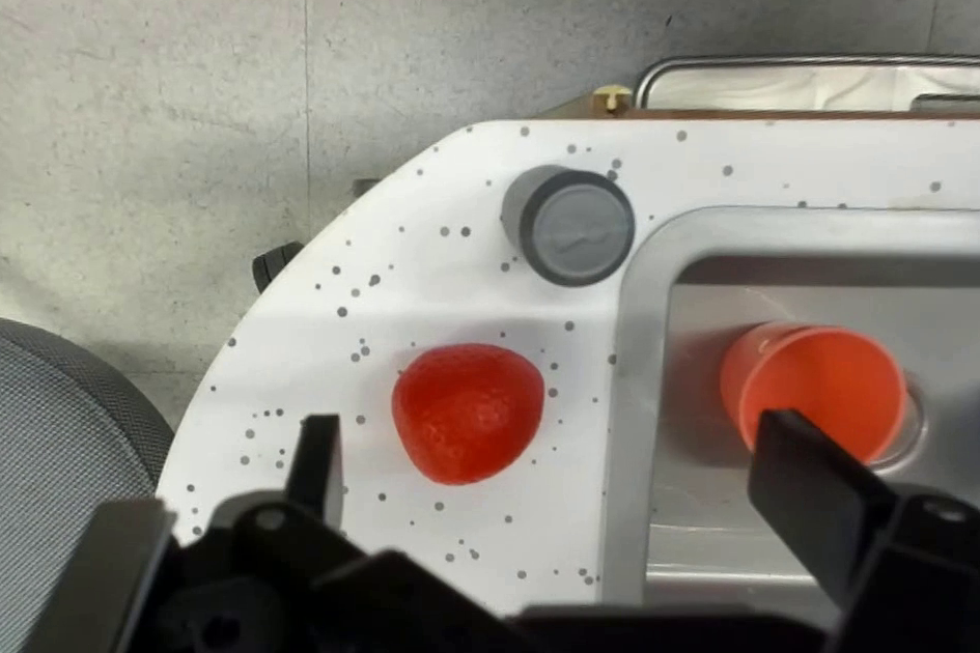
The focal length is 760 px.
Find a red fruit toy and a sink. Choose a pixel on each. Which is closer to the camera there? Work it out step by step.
Red fruit toy: at (470, 414), depth ≈ 21.0 cm
Sink: at (628, 477), depth ≈ 24.5 cm
Compare the depths: 21.0 < 24.5
Closer to the camera: red fruit toy
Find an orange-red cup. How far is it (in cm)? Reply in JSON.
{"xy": [827, 395], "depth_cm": 29.0}
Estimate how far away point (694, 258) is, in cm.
23.0
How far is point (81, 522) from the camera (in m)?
0.355
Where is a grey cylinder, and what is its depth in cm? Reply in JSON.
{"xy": [583, 229], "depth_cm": 17.8}
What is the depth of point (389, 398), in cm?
24.5
